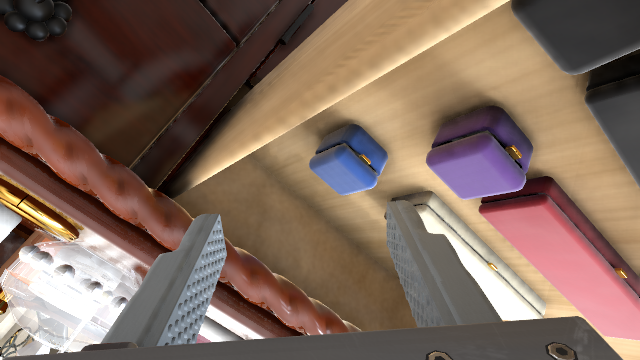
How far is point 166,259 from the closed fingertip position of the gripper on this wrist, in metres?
0.057

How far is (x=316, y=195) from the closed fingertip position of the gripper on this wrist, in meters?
0.288

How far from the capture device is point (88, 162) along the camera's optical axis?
0.223m

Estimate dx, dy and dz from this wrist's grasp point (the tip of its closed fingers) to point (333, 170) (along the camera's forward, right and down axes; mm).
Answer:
(150, 17, -28)

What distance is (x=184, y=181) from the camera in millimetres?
274

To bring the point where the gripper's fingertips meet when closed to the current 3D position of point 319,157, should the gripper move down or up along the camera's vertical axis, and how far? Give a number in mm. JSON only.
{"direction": "up", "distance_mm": 38}

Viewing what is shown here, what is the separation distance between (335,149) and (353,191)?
45 mm

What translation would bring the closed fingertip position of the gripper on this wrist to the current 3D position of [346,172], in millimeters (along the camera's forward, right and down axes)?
(143, 27, -26)

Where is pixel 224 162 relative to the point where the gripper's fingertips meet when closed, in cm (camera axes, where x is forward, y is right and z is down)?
(4.9, -4.6, -3.0)

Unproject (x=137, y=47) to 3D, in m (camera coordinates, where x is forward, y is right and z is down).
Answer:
(0.288, -0.135, -0.098)

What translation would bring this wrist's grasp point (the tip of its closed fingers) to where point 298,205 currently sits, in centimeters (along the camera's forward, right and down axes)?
(30.9, -2.0, 1.1)

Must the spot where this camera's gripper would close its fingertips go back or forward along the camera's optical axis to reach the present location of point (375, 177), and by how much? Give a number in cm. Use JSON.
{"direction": "forward", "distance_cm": 14.7}

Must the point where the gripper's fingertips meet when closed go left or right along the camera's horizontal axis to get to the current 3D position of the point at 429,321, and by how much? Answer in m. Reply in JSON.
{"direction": "right", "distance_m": 0.036}

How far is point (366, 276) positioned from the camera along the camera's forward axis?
508 millimetres

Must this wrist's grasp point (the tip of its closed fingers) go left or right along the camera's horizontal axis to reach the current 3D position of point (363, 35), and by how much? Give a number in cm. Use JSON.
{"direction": "right", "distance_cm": 2.1}

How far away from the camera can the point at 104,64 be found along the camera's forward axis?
272mm

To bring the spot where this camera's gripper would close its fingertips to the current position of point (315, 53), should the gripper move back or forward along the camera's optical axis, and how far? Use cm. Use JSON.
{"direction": "forward", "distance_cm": 2.9}

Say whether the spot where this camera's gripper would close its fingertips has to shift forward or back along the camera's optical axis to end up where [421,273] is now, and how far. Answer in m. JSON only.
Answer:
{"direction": "back", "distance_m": 0.051}

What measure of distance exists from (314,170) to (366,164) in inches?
1.82
